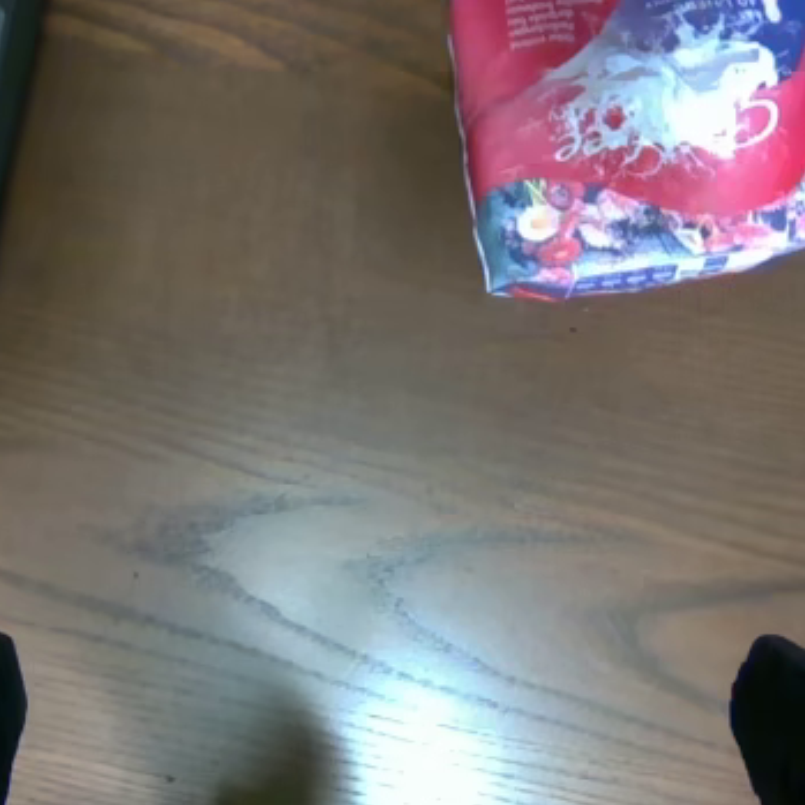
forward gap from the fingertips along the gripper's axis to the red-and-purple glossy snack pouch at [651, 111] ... 21.2 cm.
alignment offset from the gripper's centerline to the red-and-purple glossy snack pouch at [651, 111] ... Right: 9.9 cm and up: 5.2 cm.
